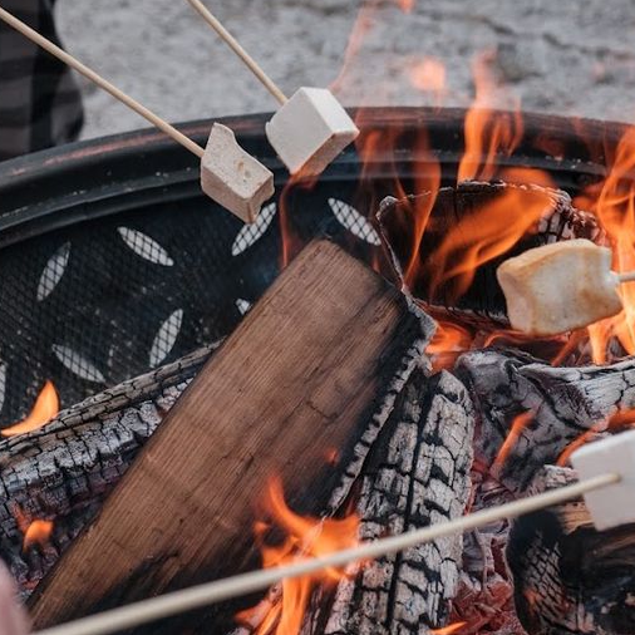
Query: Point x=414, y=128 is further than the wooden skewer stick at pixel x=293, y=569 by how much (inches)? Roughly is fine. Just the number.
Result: 17
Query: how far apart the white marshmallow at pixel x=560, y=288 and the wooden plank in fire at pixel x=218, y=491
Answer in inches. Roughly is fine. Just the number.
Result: 8
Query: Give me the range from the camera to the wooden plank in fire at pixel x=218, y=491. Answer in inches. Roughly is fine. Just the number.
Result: 37
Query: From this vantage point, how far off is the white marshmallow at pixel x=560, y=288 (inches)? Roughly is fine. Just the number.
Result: 36
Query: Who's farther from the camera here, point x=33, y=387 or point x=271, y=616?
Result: point x=33, y=387
